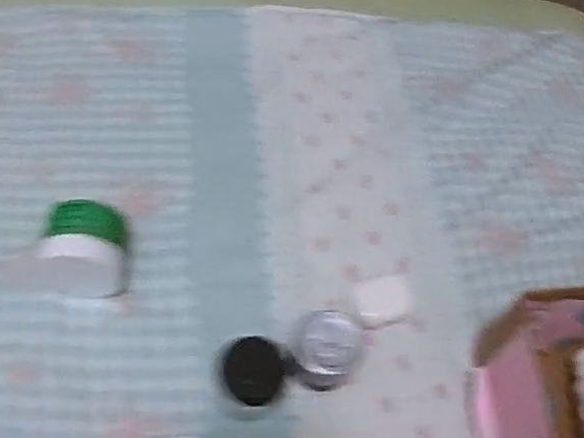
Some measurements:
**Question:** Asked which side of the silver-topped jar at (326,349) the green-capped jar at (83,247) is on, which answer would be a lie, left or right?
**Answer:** right

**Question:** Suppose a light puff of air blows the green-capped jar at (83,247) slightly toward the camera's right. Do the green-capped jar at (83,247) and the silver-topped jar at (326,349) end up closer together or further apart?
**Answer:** closer together

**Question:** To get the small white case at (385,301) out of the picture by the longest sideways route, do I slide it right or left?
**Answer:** left

